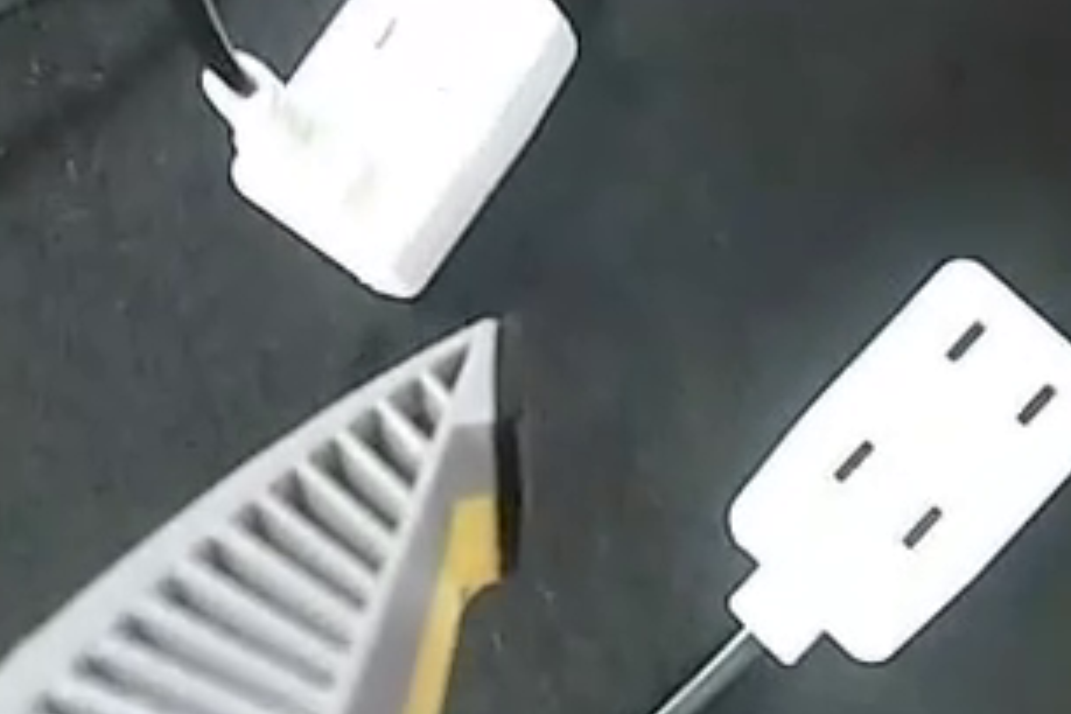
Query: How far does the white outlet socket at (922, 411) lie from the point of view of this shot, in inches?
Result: 8.4 inches
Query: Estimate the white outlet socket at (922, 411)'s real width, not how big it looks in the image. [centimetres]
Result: 3.0 centimetres
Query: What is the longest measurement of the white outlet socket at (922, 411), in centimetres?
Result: 5.7 centimetres
